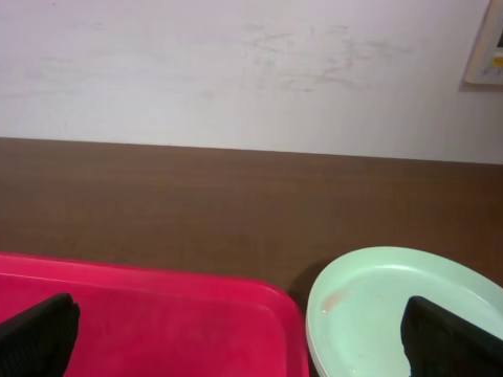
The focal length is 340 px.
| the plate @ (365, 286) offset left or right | right by 11.5 cm |
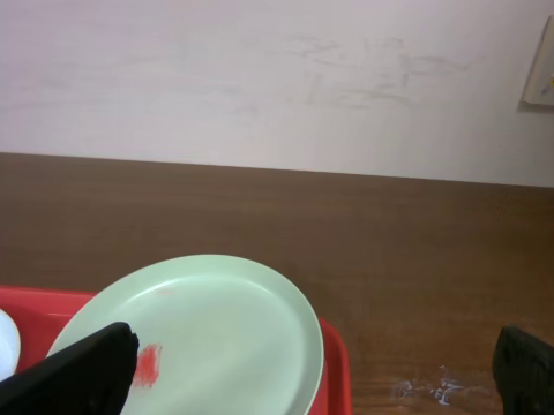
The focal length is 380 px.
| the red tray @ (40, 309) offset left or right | left by 23.3 cm |
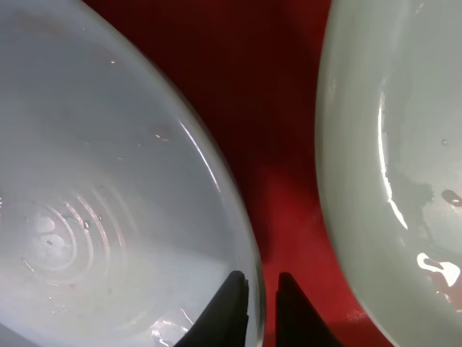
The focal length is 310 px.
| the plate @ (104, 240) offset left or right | left by 6.0 cm |
